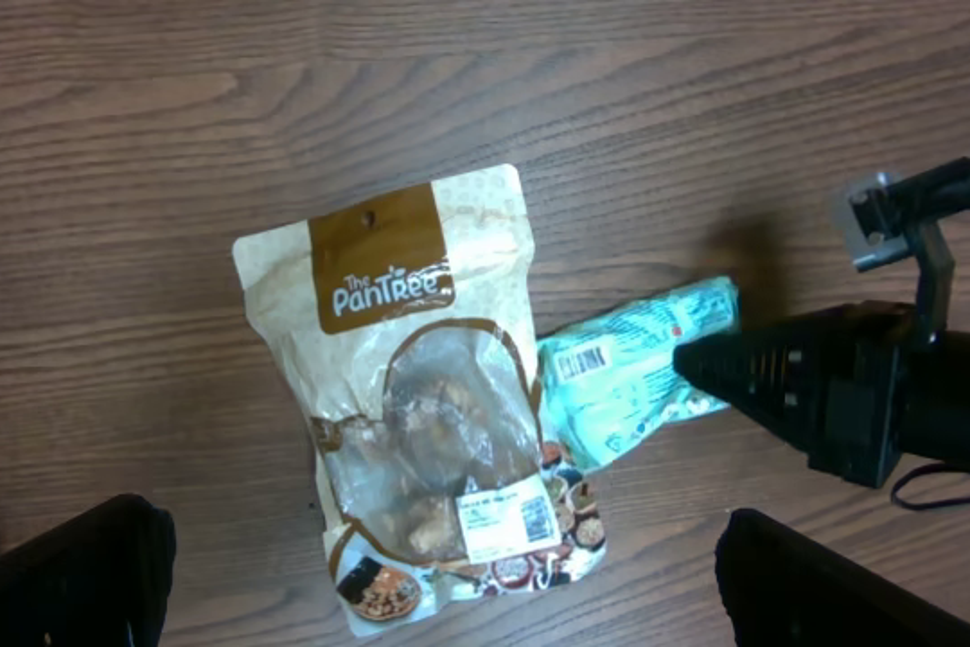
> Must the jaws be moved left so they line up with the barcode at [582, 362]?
No
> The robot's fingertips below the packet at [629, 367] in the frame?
Yes.
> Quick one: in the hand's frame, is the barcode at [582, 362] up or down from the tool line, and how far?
Shift 8.6 centimeters down.
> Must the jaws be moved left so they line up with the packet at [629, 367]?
No
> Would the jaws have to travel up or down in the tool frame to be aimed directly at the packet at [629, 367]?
The gripper should go down.
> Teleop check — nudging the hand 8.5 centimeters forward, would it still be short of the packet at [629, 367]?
Yes
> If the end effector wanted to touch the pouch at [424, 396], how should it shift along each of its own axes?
The gripper should go 0.9 centimeters left, 9.3 centimeters down and 18.2 centimeters forward.
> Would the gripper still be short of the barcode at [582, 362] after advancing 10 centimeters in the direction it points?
Yes
